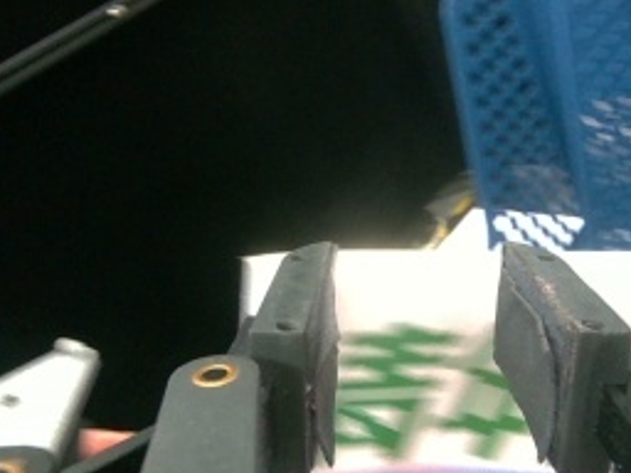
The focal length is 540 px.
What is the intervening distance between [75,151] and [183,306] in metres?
0.415

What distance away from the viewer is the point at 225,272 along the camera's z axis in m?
1.339

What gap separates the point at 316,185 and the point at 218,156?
0.286 metres

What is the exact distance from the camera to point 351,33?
1.408 meters

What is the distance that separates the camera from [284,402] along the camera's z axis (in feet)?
0.246

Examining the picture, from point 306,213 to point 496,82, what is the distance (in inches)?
41.41

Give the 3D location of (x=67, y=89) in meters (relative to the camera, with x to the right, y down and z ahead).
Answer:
(-0.471, -0.281, 1.084)

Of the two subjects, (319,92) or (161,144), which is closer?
(161,144)

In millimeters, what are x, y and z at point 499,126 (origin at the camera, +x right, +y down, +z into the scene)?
(143, -85, 406)

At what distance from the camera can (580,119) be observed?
32.3cm

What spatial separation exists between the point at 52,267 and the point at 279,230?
0.521 metres

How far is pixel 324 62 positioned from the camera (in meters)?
1.385

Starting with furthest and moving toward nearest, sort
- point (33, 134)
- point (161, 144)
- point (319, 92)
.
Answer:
point (319, 92) → point (161, 144) → point (33, 134)

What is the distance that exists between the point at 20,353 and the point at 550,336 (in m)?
1.234

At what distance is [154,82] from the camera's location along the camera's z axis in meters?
1.173

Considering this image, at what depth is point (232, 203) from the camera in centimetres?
131.8

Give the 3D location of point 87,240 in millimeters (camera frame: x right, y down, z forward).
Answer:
(-463, 9, 1149)

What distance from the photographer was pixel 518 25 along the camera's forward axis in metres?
0.410

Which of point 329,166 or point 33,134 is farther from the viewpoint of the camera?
point 329,166

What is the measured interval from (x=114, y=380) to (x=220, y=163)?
543 millimetres

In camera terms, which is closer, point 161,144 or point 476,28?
point 476,28

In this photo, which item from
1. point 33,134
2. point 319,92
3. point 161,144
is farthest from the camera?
point 319,92

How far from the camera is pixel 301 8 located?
52.16 inches
